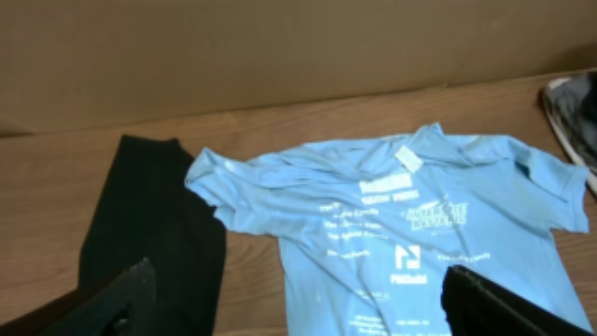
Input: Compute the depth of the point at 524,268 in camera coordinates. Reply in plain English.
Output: It's 47.5 cm away.
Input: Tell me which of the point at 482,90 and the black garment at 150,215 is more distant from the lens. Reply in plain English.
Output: The point at 482,90 lies farther out.
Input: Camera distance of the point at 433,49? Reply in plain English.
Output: Roughly 49.6 cm from the viewpoint.
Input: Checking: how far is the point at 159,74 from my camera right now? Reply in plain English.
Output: Roughly 46.3 cm.
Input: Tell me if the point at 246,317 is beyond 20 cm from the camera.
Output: Yep
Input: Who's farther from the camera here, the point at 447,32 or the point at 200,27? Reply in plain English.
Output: Farther: the point at 447,32
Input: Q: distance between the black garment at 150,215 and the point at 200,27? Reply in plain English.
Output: I'd say 30.4 cm.
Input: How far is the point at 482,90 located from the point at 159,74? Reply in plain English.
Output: 58.8 cm or so.
